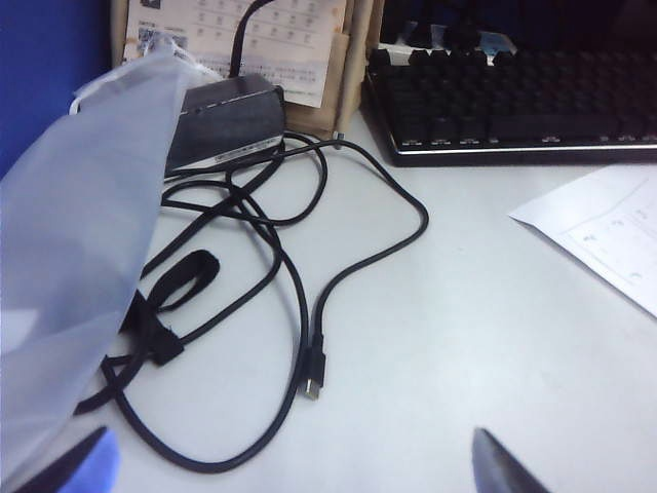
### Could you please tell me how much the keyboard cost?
Sorry, the photo can't show its price.

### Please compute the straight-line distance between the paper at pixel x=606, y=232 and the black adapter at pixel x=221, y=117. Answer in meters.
0.278

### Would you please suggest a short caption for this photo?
Black cables and a keyboard on a white desk

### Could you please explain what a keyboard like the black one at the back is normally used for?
It is normally used for typing text and commands into a computer.

